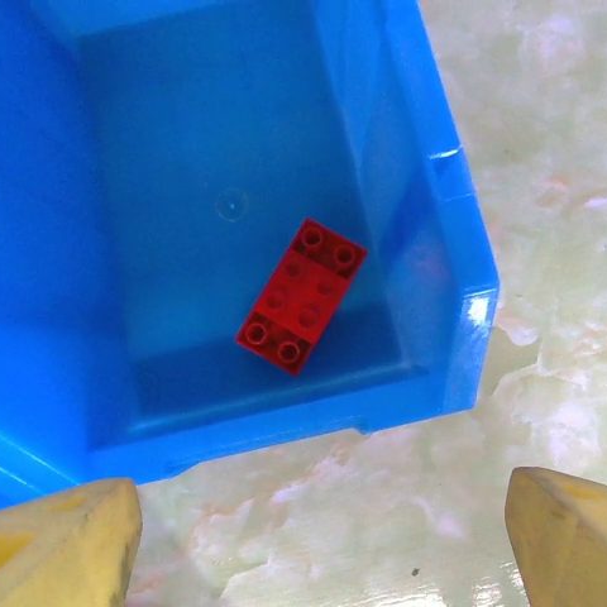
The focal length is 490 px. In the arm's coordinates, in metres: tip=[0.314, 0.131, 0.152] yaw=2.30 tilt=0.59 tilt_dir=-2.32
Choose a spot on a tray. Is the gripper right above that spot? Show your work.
Tray: at (443, 253)
Going straight down, the gripper lands at: (337, 441)
Offset right in the image: about 0.031 m
Offset up in the image: about 0.054 m
Image right, in the arm's axes = (cos(yaw), sin(yaw)) = (cos(2.30), sin(2.30)) = (-0.666, 0.746)
Image up, in the arm's axes = (-sin(yaw), cos(yaw)) = (-0.746, -0.666)
Move = offset right * image right + offset up * image up = 0.031 * (-0.666, 0.746) + 0.054 * (-0.746, -0.666) = (-0.061, -0.013) m
Goal = tip + move = (0.314, 0.131) + (-0.061, -0.013) = (0.253, 0.118) m
Distance to move = sqrt((-0.061)^2 + (-0.013)^2) = 0.062 m
Lined up (within 0.02 m)? 0.062 >= 0.02, so no
